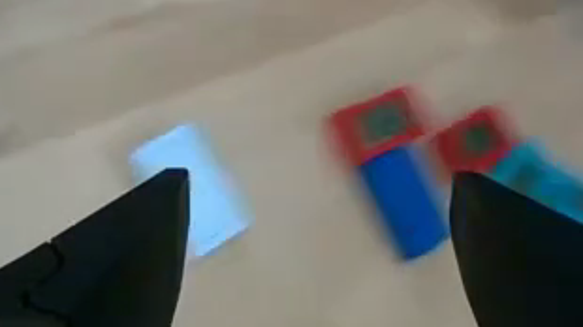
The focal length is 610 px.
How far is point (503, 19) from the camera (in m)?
0.497
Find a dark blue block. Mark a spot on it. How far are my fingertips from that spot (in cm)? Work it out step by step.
Where the fingertips would meet: at (317, 195), depth ≈ 11.0 cm
Dark blue block: at (392, 173), depth ≈ 36.6 cm
Forward = object depth - fingertip depth = 36.6 - 11.0 = 25.6 cm
Right of the fingertips ≈ 6.8 cm
Down from the fingertips ≈ 3.2 cm
Distance = sqrt(forward^2 + right^2 + down^2) = sqrt(25.6^2 + 6.8^2 + 3.2^2) = 26.7 cm
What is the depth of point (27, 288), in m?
0.063
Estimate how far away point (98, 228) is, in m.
0.080
